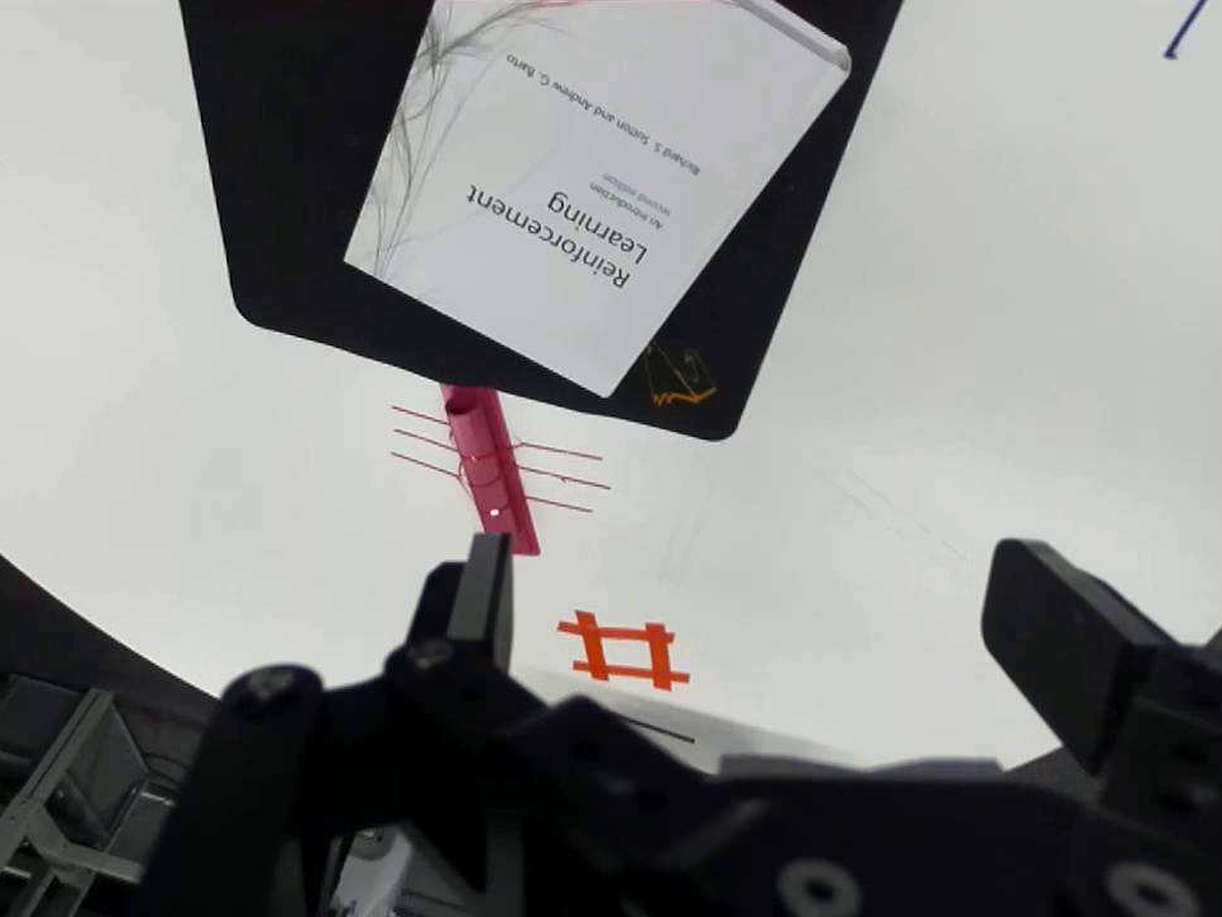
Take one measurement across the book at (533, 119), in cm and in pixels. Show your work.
Real span: about 18.5 cm
Edges: (414, 57), (733, 223)
Apparent span = sqrt((733 - 414)^2 + (223 - 57)^2) = 360 px
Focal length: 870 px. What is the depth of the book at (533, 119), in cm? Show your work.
Distance from the camera = focal length * real span / apparent span = 870 * 18.5 / 360 = 44.7 cm
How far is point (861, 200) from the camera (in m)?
0.48
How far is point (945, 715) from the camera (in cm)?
82.0
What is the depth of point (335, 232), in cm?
57.5
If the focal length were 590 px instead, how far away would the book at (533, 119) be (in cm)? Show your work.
Distance from the camera = focal length * real span / apparent span = 590 * 18.5 / 360 = 30.3 cm
